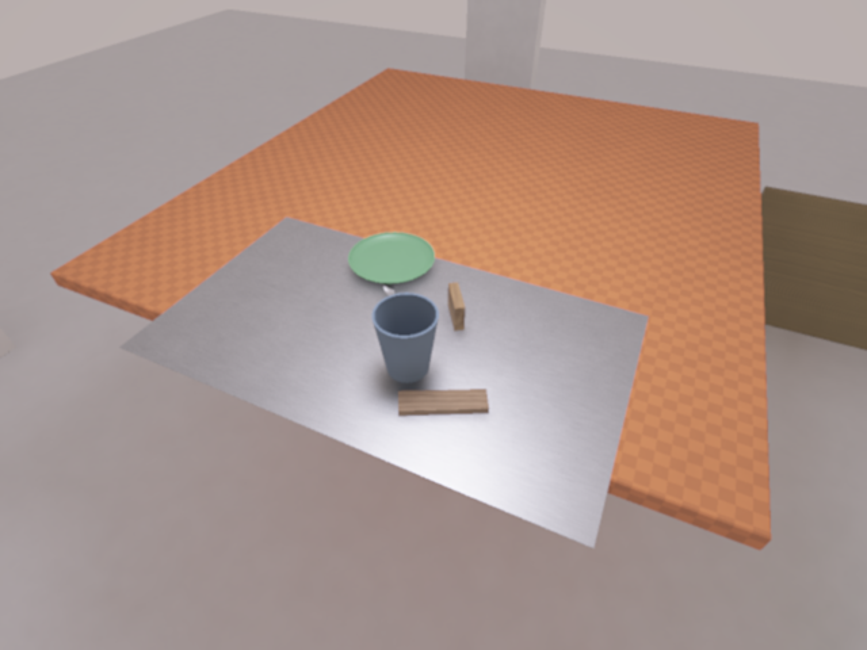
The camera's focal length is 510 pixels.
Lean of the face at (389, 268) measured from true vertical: 90°
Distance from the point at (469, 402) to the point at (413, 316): 13 cm
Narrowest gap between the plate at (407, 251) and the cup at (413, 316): 14 cm
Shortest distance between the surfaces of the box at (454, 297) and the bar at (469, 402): 12 cm
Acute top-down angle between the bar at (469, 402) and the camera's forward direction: 88°
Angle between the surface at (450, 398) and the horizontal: 0°
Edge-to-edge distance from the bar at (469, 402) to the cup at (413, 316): 2 cm
